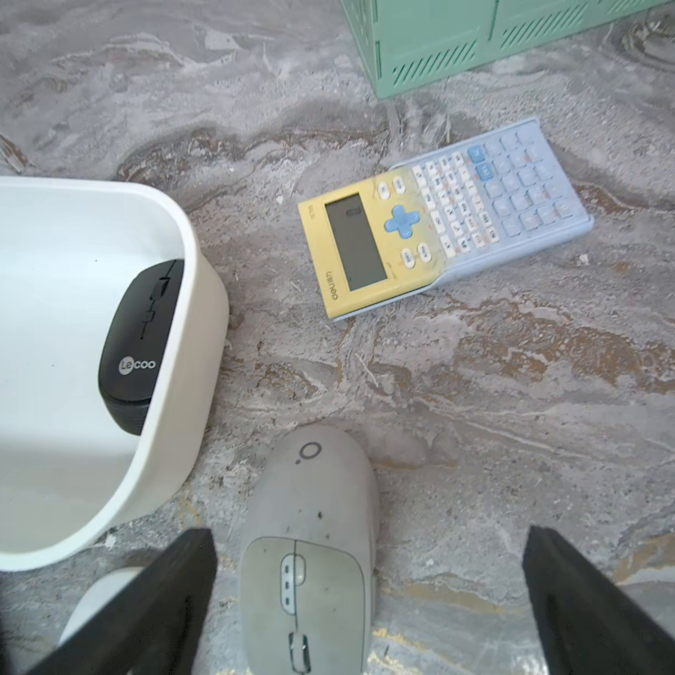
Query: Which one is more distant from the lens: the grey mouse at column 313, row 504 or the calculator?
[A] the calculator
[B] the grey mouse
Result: A
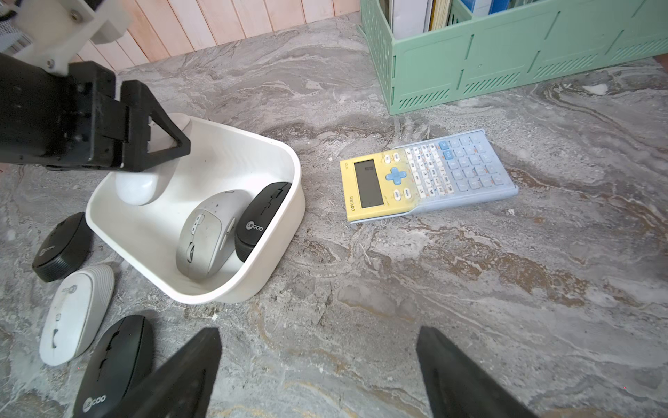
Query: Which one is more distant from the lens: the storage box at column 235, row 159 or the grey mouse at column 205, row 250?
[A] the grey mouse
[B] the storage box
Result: B
